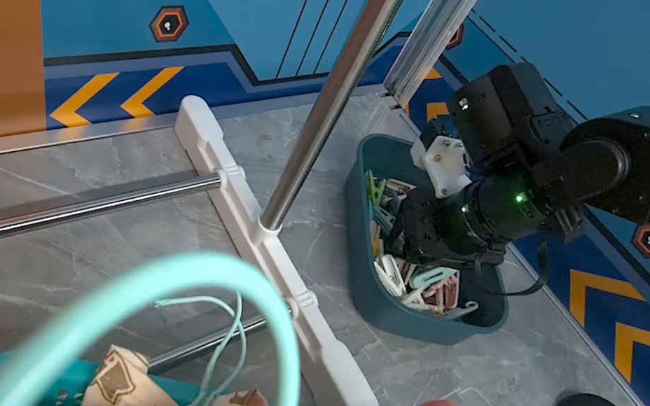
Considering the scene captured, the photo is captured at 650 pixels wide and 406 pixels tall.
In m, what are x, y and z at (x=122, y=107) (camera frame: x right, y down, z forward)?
(-0.257, -0.113, 0.564)

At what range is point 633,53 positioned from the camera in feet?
2.07

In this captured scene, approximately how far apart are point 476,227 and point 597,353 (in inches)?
13.10

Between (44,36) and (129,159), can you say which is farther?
(129,159)

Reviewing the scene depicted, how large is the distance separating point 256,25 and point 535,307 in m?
0.49

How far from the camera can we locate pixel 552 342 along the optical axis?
2.036ft

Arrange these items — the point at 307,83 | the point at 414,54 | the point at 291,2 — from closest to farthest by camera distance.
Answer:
the point at 291,2 < the point at 307,83 < the point at 414,54

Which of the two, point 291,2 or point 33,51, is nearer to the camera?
point 33,51

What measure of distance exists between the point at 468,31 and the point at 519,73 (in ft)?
1.33

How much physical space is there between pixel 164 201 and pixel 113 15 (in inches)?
7.46

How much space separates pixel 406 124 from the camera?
2.704 feet

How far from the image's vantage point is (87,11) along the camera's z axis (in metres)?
0.45

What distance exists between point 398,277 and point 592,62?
373mm

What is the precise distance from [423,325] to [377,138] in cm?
23.6

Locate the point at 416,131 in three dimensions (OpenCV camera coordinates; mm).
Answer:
(145, -111, 827)

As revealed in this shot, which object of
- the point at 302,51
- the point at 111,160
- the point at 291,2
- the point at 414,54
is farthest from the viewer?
the point at 414,54

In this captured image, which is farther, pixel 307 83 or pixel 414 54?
pixel 414 54

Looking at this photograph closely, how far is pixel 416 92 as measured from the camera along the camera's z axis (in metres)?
0.87

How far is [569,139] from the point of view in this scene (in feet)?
1.24

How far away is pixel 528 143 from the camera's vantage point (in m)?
0.40

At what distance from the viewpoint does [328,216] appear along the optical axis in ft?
1.94

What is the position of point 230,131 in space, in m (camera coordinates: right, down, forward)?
(-0.131, -0.089, 0.621)

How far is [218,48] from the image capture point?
0.59 m
